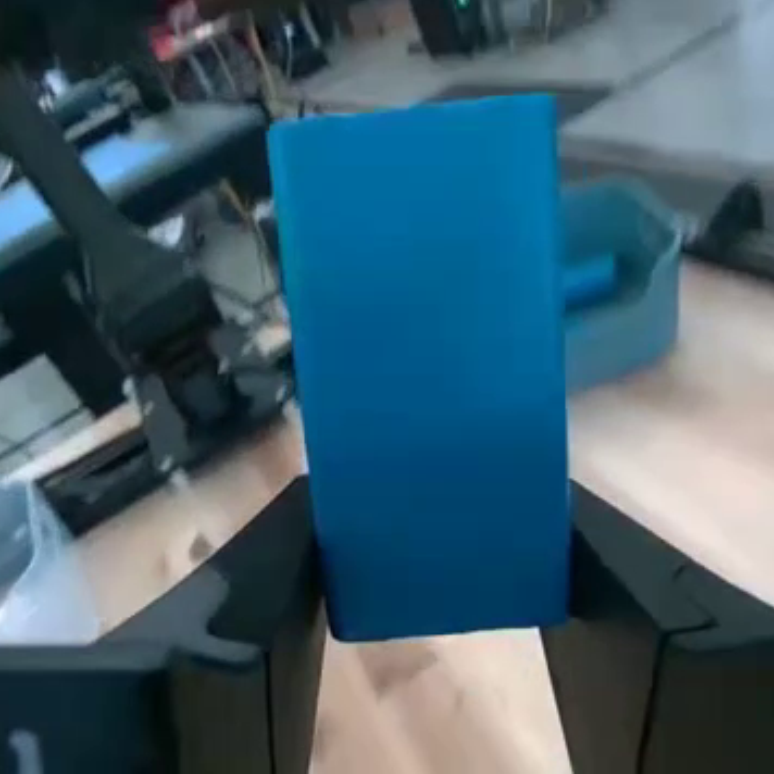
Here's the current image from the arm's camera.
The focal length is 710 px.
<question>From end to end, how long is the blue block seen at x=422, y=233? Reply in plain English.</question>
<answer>The actual length of the blue block seen at x=422, y=233 is close to 63 mm.</answer>
